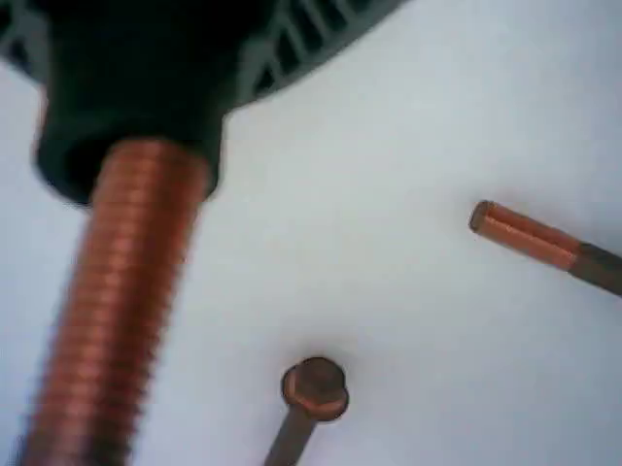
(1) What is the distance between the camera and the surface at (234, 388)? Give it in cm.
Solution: 22.2 centimetres or so.
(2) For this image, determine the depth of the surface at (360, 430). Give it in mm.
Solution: It's roughly 224 millimetres from the lens.
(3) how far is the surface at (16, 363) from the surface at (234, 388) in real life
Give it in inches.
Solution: I get 4.1 inches.
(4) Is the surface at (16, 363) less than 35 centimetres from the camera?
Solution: Yes.
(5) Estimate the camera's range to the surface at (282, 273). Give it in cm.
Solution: About 21.5 centimetres from the camera.
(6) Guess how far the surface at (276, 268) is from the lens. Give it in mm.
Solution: Estimated at 214 millimetres.
